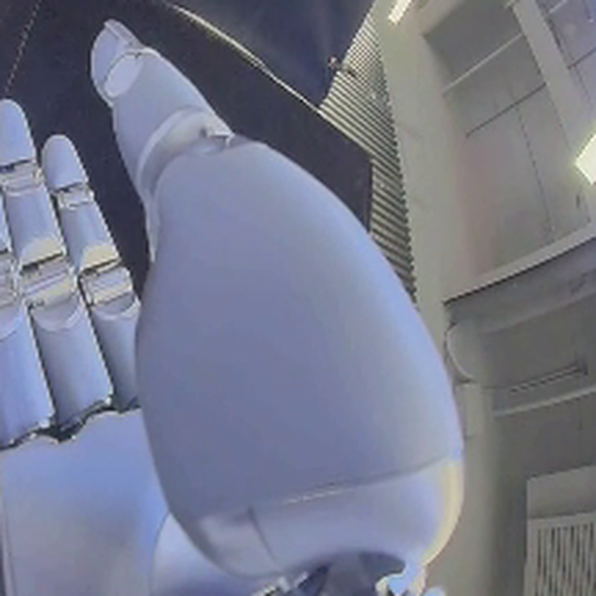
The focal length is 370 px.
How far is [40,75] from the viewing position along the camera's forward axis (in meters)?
0.571

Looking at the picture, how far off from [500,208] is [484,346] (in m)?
0.833

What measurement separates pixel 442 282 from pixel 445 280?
42 millimetres

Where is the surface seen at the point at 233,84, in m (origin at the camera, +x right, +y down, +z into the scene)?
(-0.160, -0.453, 0.910)

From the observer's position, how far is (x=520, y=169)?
237.3cm

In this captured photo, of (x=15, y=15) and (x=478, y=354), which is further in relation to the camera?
(x=478, y=354)

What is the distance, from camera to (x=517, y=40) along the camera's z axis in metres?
2.258

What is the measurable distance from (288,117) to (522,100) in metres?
2.258

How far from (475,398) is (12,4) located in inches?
86.97

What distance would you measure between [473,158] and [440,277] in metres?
1.212

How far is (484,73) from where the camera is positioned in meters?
2.545

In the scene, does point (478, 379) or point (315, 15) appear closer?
point (315, 15)

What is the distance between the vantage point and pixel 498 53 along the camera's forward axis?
2.410 m

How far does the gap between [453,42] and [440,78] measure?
1.047ft

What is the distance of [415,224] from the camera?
172.6 cm

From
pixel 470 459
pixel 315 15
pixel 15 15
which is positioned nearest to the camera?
pixel 15 15

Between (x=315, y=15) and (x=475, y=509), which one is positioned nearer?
(x=315, y=15)

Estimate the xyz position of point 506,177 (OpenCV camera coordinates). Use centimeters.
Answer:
(148.2, -57.2, 241.8)

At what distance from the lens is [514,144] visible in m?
2.436

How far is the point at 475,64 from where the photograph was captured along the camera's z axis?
8.381 ft

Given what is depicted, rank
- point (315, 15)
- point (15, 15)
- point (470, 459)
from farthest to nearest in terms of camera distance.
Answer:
1. point (470, 459)
2. point (315, 15)
3. point (15, 15)

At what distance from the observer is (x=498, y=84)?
98.30 inches

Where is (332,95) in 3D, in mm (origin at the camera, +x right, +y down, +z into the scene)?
(162, -639, 1424)
